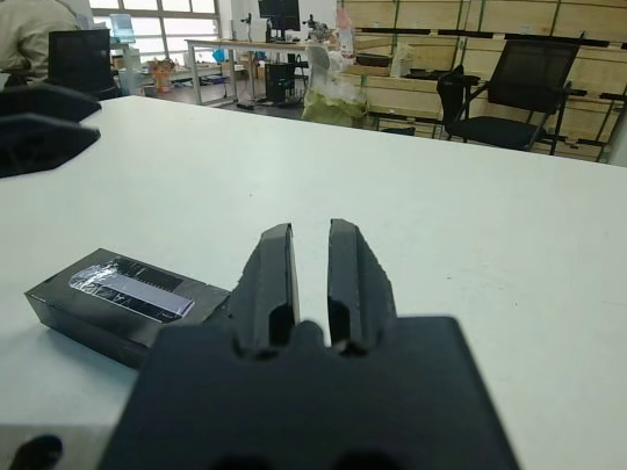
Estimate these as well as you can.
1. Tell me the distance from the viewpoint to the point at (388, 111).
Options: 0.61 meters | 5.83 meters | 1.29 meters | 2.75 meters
2.75 meters
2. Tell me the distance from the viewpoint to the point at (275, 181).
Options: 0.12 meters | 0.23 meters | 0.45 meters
0.45 meters
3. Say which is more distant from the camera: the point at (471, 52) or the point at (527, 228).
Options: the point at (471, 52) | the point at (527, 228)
the point at (471, 52)
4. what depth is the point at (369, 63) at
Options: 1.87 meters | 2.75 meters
2.75 meters
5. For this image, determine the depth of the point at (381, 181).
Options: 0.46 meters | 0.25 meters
0.46 meters
